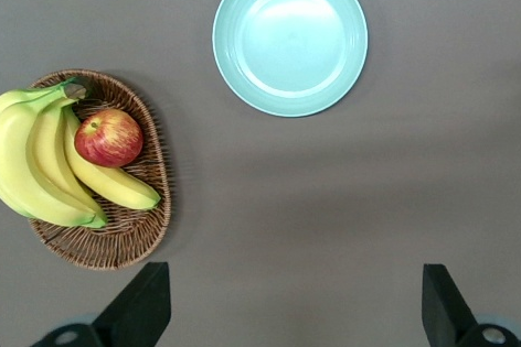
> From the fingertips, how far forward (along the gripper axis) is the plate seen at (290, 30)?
roughly 41.0 cm
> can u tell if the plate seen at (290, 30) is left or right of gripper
left
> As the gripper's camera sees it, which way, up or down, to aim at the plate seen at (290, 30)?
up
